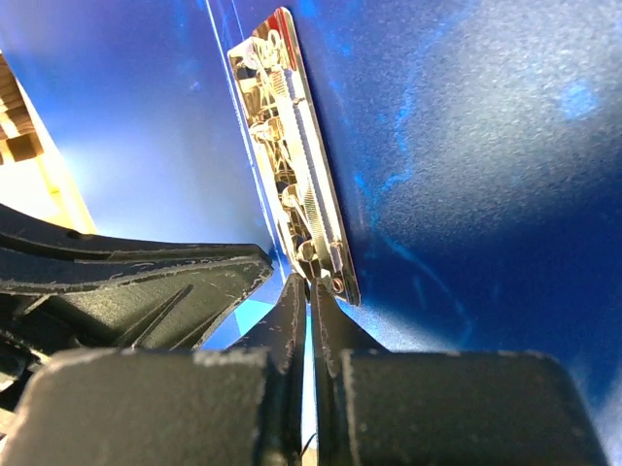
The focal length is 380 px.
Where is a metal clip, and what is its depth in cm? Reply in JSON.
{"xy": [292, 165], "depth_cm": 13.4}
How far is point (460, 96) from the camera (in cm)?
8.5
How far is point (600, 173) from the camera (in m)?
0.070
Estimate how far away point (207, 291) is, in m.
0.165
